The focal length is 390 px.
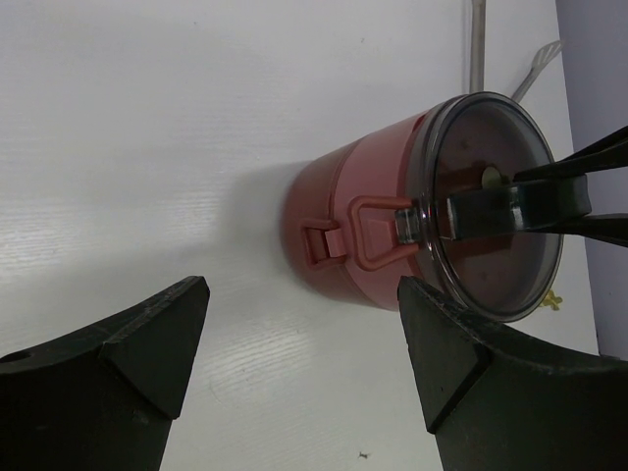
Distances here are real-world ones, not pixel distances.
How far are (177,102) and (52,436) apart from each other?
0.935ft

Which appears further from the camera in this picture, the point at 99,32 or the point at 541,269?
the point at 99,32

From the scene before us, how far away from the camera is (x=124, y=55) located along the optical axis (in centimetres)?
28.5

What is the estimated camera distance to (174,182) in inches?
11.79

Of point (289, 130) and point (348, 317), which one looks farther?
point (348, 317)

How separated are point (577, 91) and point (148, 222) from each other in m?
0.76

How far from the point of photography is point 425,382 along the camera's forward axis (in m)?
0.12

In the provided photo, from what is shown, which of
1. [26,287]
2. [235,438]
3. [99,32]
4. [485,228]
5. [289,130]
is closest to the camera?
[485,228]

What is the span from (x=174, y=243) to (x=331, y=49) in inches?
9.88

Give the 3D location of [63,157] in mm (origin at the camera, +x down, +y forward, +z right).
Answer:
(-57, 261, -174)

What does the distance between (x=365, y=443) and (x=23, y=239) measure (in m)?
0.34

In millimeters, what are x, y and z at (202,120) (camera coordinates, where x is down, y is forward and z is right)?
(-99, 314, -94)

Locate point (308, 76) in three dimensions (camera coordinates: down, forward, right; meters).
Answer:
(-0.161, 0.372, -0.008)

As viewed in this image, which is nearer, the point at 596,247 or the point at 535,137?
the point at 535,137

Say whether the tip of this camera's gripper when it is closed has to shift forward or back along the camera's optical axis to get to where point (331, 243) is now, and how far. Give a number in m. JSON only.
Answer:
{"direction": "forward", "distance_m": 0.102}

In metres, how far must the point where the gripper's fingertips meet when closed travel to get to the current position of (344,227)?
0.10

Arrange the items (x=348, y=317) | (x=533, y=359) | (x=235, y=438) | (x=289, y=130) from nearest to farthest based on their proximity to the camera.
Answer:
(x=533, y=359) < (x=235, y=438) < (x=289, y=130) < (x=348, y=317)

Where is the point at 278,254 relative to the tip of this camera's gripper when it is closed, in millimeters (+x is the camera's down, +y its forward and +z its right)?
(-4, 195, -29)

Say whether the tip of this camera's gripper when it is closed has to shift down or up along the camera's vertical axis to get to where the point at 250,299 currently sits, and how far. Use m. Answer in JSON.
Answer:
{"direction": "down", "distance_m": 0.034}

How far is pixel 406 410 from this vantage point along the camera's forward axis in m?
0.42

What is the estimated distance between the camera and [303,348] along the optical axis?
1.161 feet

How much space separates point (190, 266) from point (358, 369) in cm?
19.7

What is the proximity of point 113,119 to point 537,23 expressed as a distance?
25.82 inches

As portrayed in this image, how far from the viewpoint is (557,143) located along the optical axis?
0.63 m

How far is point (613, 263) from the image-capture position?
67.6 cm

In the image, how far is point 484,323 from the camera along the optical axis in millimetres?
95

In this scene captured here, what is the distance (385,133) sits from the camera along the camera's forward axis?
24.7cm
